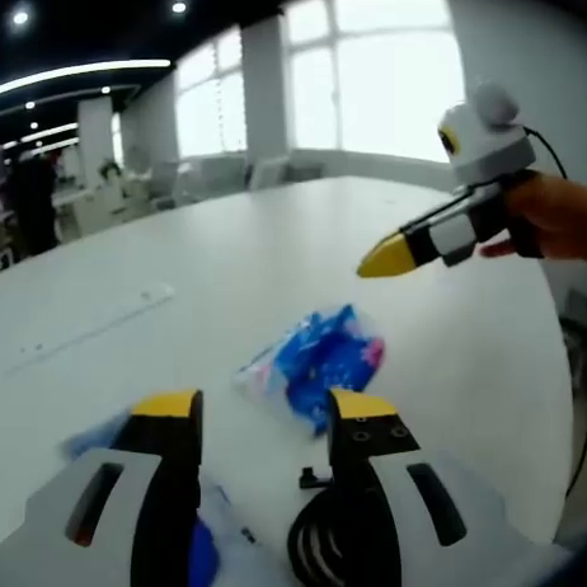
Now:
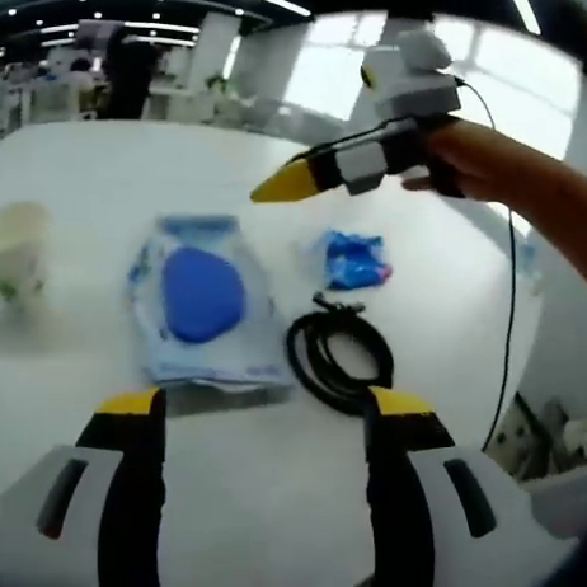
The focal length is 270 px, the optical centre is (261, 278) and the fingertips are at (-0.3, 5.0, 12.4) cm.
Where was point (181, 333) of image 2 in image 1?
out of view
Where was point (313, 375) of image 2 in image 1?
[329, 572]
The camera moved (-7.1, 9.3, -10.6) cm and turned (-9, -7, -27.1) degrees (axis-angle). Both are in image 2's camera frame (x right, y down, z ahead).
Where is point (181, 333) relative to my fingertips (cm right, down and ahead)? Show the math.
In image 1: out of view, so can't triangulate
Estimated depth ≈ 19.9 cm
Right of the camera ≈ -6.3 cm
Down from the camera ≈ 4.3 cm
From the fingertips = (right, down, depth) - fingertips = (-6.3, 4.3, 19.9) - (-0.3, 5.0, 12.4) = (-6.0, -0.7, 7.5) cm
Between the fingers? no
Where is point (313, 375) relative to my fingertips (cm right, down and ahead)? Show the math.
In image 1: (329, 572)
Lens distortion: too large to triangulate
Estimated depth ≈ 21.2 cm
Right of the camera ≈ 4.3 cm
Down from the camera ≈ 8.1 cm
From the fingertips = (right, down, depth) - fingertips = (4.3, 8.1, 21.2) - (-0.3, 5.0, 12.4) = (4.6, 3.1, 8.8) cm
Between the fingers? no
